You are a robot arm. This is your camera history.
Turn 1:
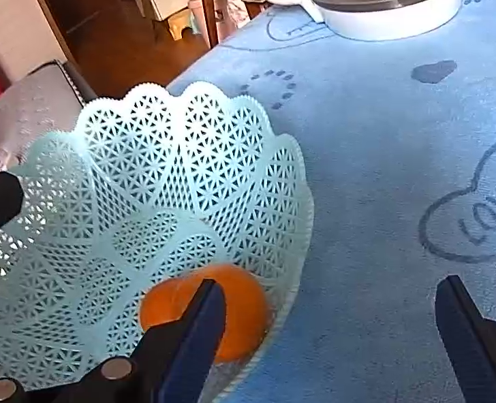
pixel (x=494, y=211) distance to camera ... 18 cm
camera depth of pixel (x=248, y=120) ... 23 cm
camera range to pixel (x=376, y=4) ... 29 cm
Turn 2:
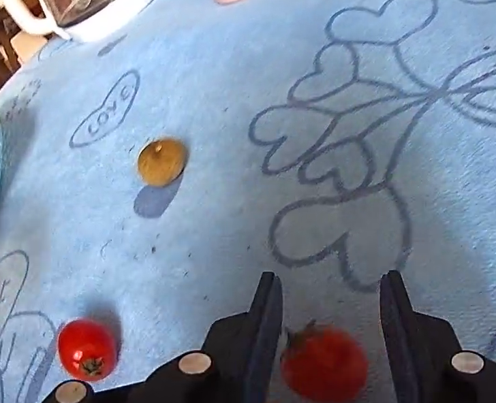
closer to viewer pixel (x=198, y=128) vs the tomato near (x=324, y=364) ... the tomato near (x=324, y=364)
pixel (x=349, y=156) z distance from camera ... 19 cm
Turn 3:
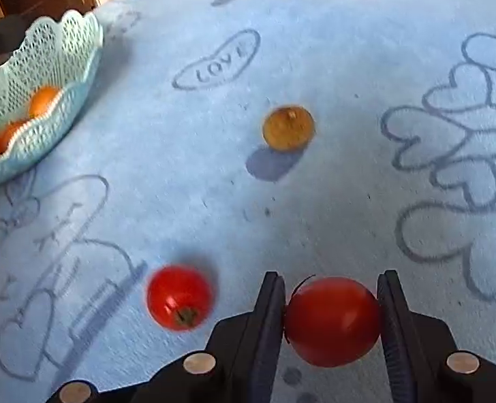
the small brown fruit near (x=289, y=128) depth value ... 22 cm
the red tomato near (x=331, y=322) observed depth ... 10 cm
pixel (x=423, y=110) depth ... 22 cm
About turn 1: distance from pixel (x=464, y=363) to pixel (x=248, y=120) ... 17 cm
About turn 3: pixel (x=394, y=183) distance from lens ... 19 cm
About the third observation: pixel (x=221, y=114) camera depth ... 27 cm
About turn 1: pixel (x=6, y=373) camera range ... 18 cm
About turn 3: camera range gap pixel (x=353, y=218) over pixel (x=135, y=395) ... 11 cm
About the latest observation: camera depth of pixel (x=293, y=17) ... 33 cm
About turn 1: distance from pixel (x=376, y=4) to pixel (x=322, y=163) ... 15 cm
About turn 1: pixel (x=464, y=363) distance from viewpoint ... 8 cm
